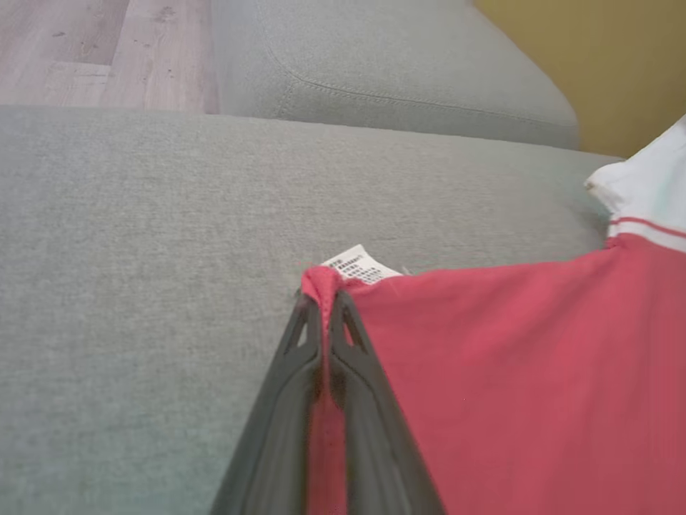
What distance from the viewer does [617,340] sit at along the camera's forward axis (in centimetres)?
20.0

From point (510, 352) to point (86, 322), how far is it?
7.58 inches

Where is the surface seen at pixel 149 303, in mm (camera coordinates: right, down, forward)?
(-84, 20, 147)

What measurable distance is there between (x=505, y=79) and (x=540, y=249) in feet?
1.365

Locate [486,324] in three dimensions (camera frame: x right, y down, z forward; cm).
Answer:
(7.2, 3.4, 17.6)

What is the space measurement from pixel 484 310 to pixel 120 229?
0.614 feet

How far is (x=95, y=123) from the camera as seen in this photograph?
0.218 m

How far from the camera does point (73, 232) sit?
0.159 m

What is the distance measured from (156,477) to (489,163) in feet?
1.048

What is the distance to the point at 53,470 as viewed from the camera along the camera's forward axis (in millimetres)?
103

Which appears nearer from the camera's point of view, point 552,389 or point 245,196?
point 552,389

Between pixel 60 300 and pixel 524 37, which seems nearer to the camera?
pixel 60 300

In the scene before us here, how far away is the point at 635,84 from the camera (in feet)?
1.930

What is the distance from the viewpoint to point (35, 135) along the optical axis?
19.6 centimetres

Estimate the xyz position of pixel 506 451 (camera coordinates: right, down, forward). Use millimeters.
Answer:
(69, 82, 145)

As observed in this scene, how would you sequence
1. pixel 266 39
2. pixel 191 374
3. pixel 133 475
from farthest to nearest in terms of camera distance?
pixel 266 39, pixel 191 374, pixel 133 475

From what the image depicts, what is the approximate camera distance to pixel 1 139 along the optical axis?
0.187 meters

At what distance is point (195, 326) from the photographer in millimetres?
146

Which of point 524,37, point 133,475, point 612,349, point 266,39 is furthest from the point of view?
point 524,37

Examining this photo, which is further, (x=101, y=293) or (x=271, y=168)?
(x=271, y=168)

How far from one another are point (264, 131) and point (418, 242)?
0.459 ft

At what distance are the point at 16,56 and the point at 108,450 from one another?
1136 millimetres

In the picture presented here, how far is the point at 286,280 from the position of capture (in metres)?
0.173
